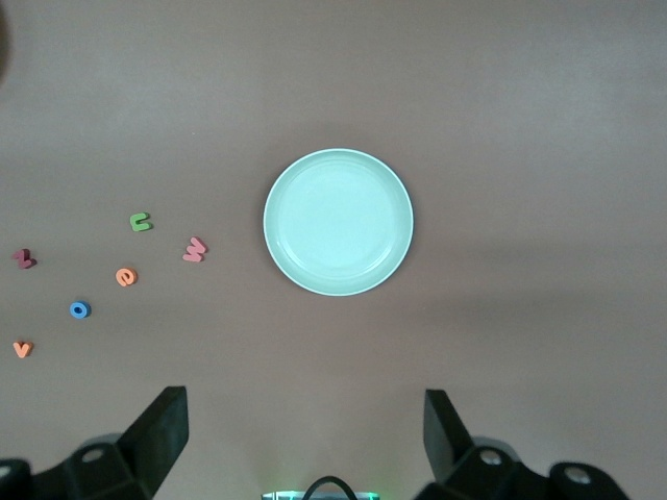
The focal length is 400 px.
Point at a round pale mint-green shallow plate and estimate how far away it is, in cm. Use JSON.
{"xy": [339, 208], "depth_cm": 55.3}
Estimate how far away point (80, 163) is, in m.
0.543
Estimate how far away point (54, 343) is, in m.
0.606
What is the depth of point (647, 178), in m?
0.544
